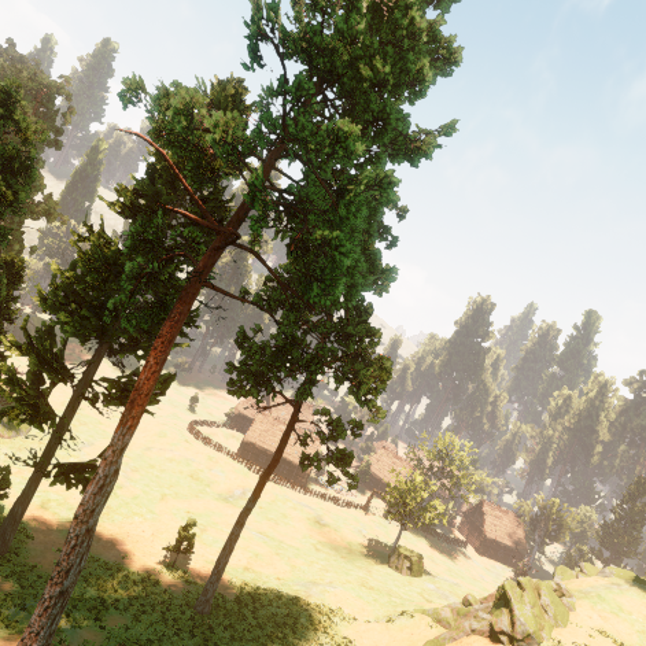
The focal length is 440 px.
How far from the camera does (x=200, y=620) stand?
27.3 meters

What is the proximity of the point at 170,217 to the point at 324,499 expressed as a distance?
51.1 meters

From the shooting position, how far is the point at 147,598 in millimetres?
27749

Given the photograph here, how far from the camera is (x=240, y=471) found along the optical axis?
5987 centimetres

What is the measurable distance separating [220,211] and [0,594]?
24509mm

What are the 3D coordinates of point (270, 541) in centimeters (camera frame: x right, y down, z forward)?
(-527, 2203, 4557)

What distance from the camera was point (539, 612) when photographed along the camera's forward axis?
28720 mm

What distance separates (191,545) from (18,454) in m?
21.5

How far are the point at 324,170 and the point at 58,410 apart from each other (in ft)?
167

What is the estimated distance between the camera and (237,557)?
39407 millimetres

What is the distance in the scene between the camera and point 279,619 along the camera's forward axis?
30662 millimetres

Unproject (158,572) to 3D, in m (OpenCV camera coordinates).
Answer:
(-11.60, 17.51, 31.80)

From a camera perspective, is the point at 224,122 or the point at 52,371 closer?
the point at 224,122

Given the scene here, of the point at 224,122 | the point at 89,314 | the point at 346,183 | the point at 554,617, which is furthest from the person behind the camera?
the point at 554,617

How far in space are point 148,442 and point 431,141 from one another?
171 ft

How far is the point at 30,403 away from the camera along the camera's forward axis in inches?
997

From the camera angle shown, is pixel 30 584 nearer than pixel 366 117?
No

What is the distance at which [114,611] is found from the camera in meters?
25.6

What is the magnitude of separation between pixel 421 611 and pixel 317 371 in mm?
21602

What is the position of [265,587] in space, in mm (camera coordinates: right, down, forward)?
(-4414, 20265, 34643)

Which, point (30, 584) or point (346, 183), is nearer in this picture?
point (346, 183)

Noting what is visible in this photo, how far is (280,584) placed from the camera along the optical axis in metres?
36.5

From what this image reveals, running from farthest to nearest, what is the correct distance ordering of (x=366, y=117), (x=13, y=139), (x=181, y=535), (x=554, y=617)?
(x=13, y=139) → (x=181, y=535) → (x=554, y=617) → (x=366, y=117)
